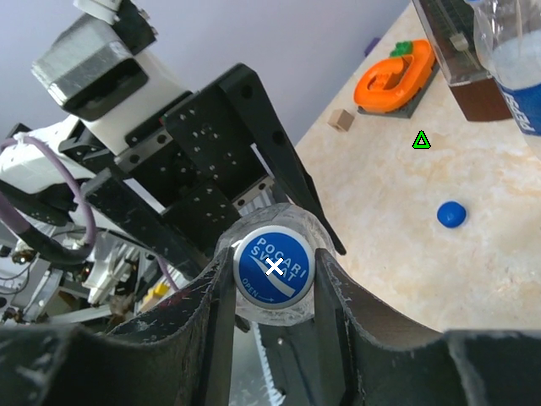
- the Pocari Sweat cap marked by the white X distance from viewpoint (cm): 13.0
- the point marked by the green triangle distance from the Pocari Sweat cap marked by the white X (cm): 45.3
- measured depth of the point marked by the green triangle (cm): 51.2
